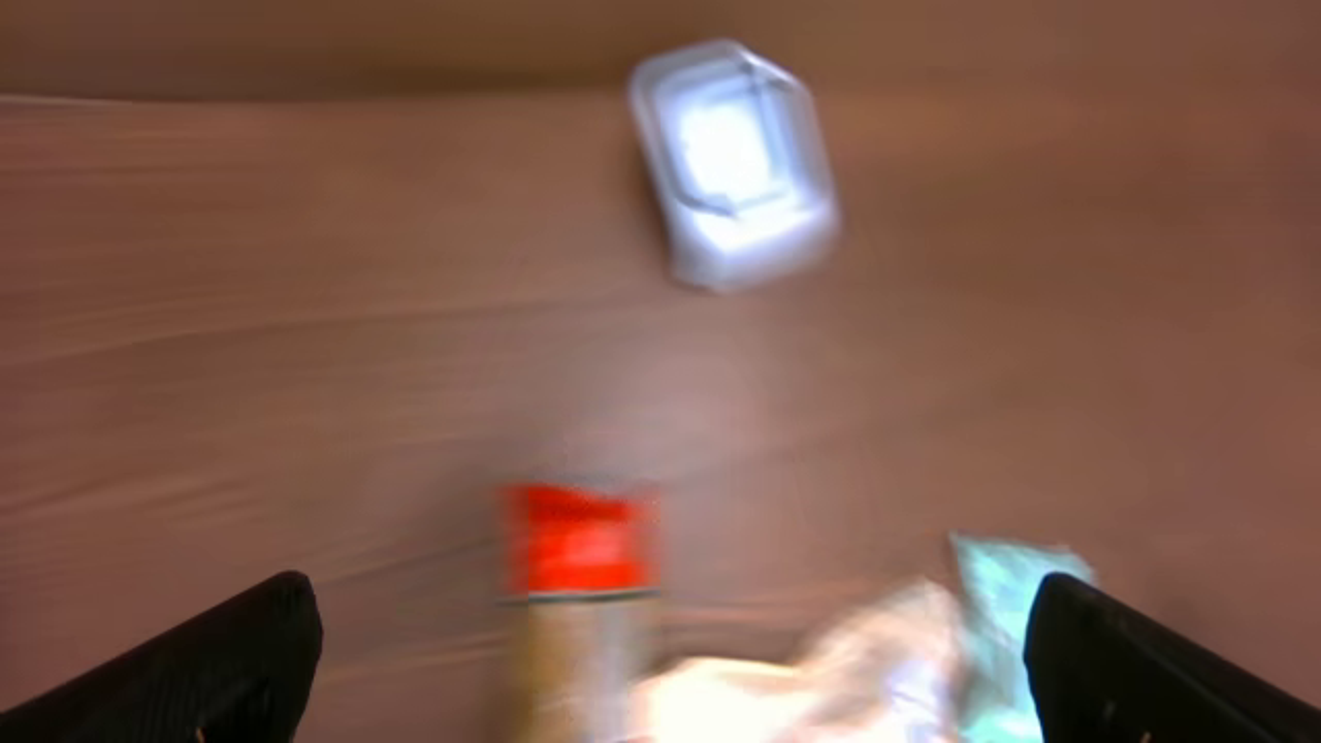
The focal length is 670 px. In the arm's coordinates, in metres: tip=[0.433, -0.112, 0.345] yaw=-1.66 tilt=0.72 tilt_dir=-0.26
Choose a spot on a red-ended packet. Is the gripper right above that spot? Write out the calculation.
Red-ended packet: at (581, 539)
Going straight down, the gripper lands at: (584, 561)
Error right in the picture ≈ -0.002 m
Error up in the picture ≈ 0.013 m
Picture right, in the arm's axes = (cos(yaw), sin(yaw)) = (cos(-1.66), sin(-1.66)) = (-0.089, -0.996)
Picture up, in the arm's axes = (-sin(yaw), cos(yaw)) = (0.996, -0.089)
Move = error right × picture right + error up × picture up = -0.002 × (-0.089, -0.996) + 0.013 × (0.996, -0.089) = (0.013, 0.001) m
New position = tip + move = (0.433, -0.112) + (0.013, 0.001) = (0.446, -0.111) m
Distance to move = √(0.013² + 0.001²) = 0.013 m
Lined up (within 0.02 m)? 0.013 < 0.02, so yes
